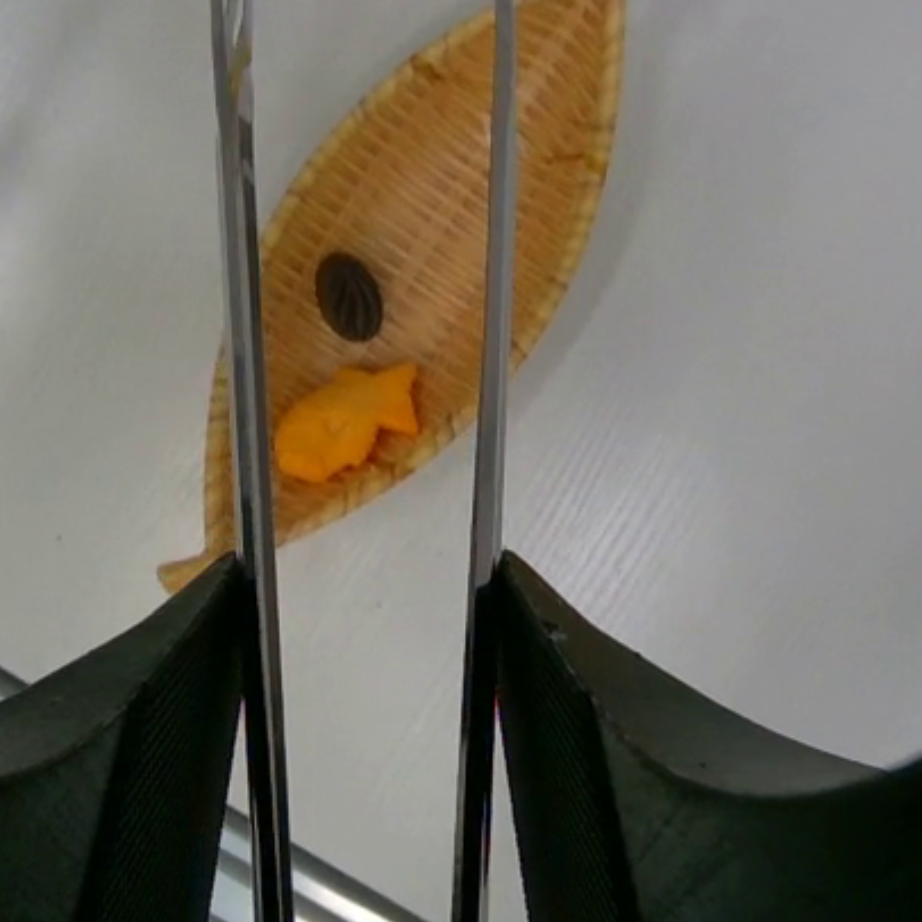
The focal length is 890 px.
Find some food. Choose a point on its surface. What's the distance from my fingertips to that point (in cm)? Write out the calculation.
Where the fingertips would meet: pixel (366, 562), depth ≈ 14.9 cm
Food: pixel (330, 428), depth ≈ 33.8 cm
Forward = object depth − fingertip depth = 33.8 − 14.9 = 18.9 cm
Right of the fingertips ≈ -1.8 cm
Down from the fingertips ≈ -2.5 cm
Straight-line distance = √(forward² + right² + down²) = √(18.9² + (-1.8)² + (-2.5)²) = 19.1 cm
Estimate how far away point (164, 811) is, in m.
0.09
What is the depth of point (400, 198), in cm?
34.9
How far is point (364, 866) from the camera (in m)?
0.40
